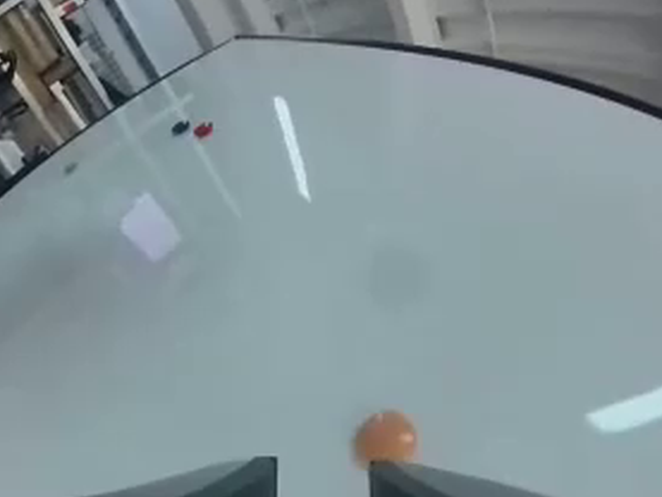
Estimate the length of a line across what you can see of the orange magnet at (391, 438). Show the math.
True size ≈ 3.4 cm
Opposite edges: (354, 438), (417, 438)
Size in the image = 417 − 354 = 63 px
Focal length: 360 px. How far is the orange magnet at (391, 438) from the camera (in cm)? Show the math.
Distance = focal length × true size ÷ size in the image = 360 × 3.4 ÷ 63 = 19.4 cm
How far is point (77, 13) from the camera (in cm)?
182.9
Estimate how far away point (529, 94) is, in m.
0.351
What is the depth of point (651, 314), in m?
0.183
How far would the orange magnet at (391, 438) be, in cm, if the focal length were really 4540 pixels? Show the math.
Distance = focal length × true size ÷ size in the image = 4540 × 3.4 ÷ 63 = 245.0 cm
